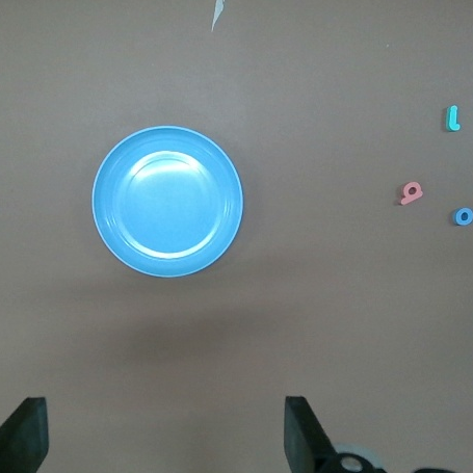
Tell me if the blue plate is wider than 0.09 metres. yes
